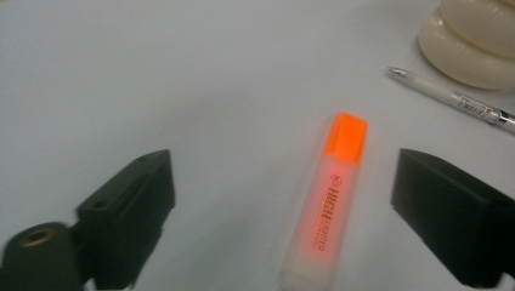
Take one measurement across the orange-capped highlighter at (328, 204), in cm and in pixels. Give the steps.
Physical span ≈ 2.6 cm
Endpoints: (306, 199), (349, 209)
Span in the image = sqrt((349 - 306)^2 + (209 - 199)^2) = 44 px
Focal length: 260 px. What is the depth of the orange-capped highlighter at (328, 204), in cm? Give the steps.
Depth = focal length * physical span / span in the image = 260 * 2.6 / 44 = 15.4 cm
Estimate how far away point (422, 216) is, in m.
0.080
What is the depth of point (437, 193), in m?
0.074
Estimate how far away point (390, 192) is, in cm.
17.1
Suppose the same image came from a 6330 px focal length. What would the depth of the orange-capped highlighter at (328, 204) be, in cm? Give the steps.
Depth = focal length * physical span / span in the image = 6330 * 2.6 / 44 = 374.0 cm
